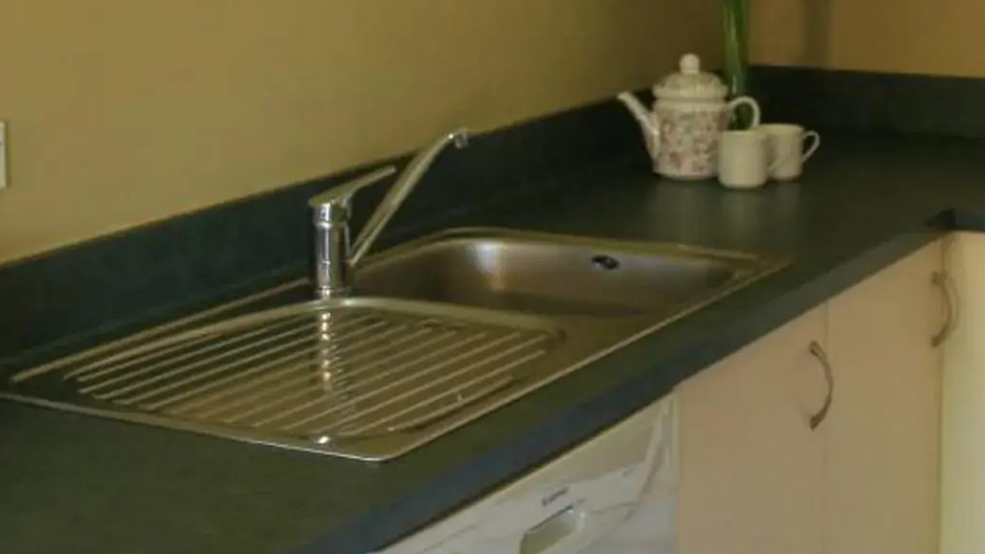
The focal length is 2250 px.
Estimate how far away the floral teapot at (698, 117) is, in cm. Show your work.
Opposite edges: (650, 161), (752, 99)
Real span ~ 18.0 cm
Span in the image = sqrt((752 - 650)**2 + (161 - 99)**2) = 119 px
Depth = focal length * real span / span in the image = 2250 * 18.0 / 119 = 340.3 cm
